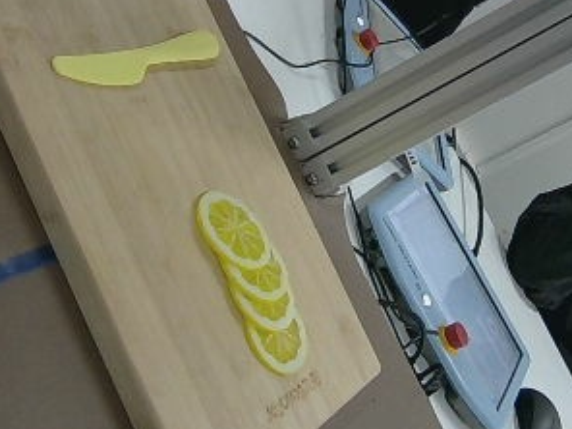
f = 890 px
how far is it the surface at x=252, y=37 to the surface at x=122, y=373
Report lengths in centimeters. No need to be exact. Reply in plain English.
The 3D distance between the surface at x=252, y=37 and the surface at x=122, y=373 comes to 60 centimeters.
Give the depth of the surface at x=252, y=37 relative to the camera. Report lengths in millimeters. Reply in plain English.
The range from the camera to the surface at x=252, y=37 is 1001 millimeters.
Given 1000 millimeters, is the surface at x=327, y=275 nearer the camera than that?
yes
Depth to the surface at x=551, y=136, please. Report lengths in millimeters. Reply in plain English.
The camera is separated from the surface at x=551, y=136 by 2525 millimeters.
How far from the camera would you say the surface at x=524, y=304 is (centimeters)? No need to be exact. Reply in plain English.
From the viewpoint of this photo, the surface at x=524, y=304 is 136 centimeters away.
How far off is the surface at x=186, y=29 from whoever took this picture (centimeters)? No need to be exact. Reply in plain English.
The surface at x=186, y=29 lies at roughly 65 centimeters from the camera.
